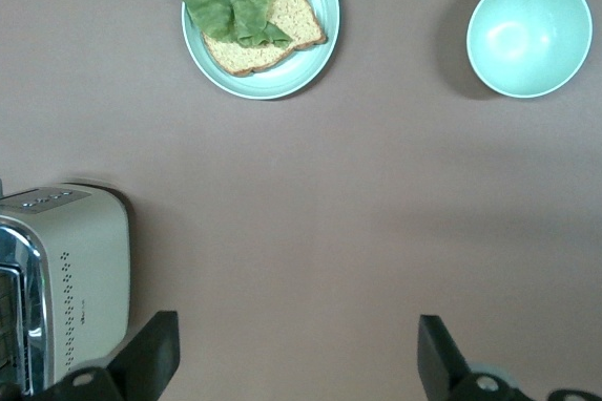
The approach depth from the fingertips to the toaster is about 27.5 cm.
To line the gripper up with the toaster, it needs to move 28.4 cm left.
